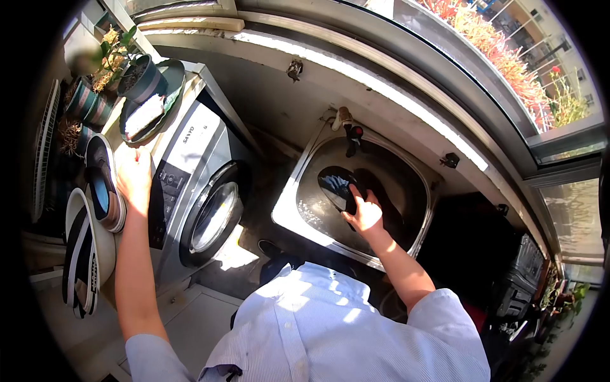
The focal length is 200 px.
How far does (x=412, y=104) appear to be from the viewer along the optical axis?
0.919ft

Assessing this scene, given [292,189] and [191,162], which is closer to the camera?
[191,162]

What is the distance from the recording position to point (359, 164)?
0.709 metres

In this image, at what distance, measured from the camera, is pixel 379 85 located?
27.7 cm

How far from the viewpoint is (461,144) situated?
28.4 cm

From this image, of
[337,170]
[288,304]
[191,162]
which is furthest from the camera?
[337,170]

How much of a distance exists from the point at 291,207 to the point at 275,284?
0.258 meters

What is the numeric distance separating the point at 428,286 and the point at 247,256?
1.161 meters

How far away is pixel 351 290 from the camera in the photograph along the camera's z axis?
0.423 m

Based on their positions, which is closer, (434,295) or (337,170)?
(434,295)

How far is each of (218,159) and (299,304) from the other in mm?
468

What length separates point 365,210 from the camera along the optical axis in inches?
19.87

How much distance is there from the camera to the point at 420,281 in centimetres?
35.6

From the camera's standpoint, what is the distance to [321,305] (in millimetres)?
286

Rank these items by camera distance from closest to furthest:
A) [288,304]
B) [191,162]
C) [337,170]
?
1. [288,304]
2. [191,162]
3. [337,170]

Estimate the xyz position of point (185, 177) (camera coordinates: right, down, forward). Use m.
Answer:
(-0.331, -0.045, 0.413)

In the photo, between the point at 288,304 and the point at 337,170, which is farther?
the point at 337,170

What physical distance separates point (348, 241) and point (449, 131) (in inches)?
18.74

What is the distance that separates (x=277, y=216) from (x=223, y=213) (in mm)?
425

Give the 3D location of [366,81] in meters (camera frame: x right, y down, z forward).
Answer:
(0.081, -0.185, 0.273)

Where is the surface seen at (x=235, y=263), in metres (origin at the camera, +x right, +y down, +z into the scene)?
(-0.568, 0.476, 1.232)

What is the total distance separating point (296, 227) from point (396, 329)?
15.81 inches

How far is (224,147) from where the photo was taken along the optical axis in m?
0.540
